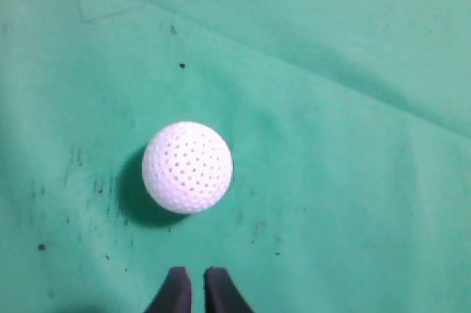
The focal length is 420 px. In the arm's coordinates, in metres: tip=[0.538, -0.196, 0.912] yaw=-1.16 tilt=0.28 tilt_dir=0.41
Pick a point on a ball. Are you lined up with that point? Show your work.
Ball: pixel (187, 167)
Spot straight below the gripper: (191, 213)
Error right in the picture ≈ -0.001 m
Error up in the picture ≈ 0.020 m
Picture right, in the arm's axes = (cos(yaw), sin(yaw)) = (cos(-1.16), sin(-1.16)) = (0.399, -0.917)
Picture up, in the arm's axes = (-sin(yaw), cos(yaw)) = (0.917, 0.399)
Move = error right · picture right + error up · picture up = -0.001 · (0.399, -0.917) + 0.020 · (0.917, 0.399) = (0.018, 0.009) m
Target = tip + move = (0.538, -0.196) + (0.018, 0.009) = (0.556, -0.187) m
Length of the move = √(0.018² + 0.009²) = 0.02012 m
Lined up (within 0.02 m)? 0.02012 ≥ 0.02, so no
